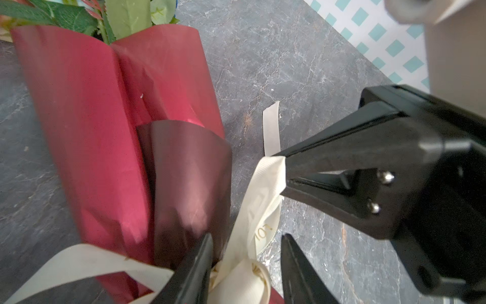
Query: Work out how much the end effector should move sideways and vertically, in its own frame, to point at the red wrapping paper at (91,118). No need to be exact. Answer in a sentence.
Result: The alignment correction needed for the red wrapping paper at (91,118) in gripper coordinates is 0.10 m left and 0.05 m up.
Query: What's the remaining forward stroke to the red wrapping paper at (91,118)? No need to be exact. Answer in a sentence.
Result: Only counting the approach direction, the red wrapping paper at (91,118) is forward of the fingertip plane by 0.05 m.
